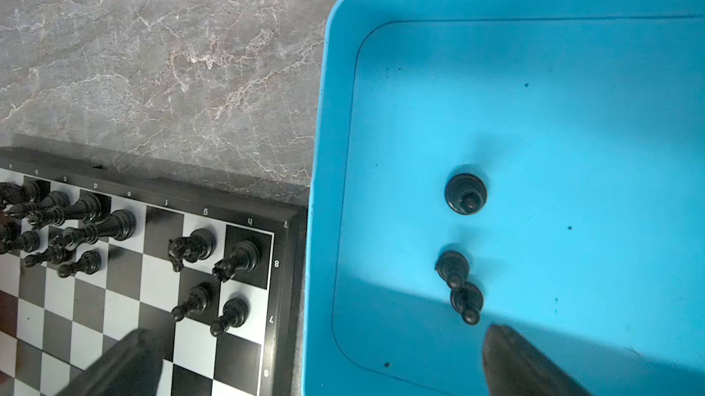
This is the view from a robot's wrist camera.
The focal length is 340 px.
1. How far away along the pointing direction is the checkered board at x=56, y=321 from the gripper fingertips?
Approximately 118 mm.
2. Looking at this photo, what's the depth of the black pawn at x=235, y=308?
Approximately 201 mm.
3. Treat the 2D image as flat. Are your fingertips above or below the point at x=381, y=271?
Below.
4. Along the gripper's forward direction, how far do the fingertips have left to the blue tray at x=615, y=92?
Approximately 85 mm.
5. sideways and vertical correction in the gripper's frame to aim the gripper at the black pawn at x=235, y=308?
48 mm left, 81 mm down.
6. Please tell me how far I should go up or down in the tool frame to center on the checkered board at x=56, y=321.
140 mm down.
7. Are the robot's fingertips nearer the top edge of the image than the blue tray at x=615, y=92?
No.
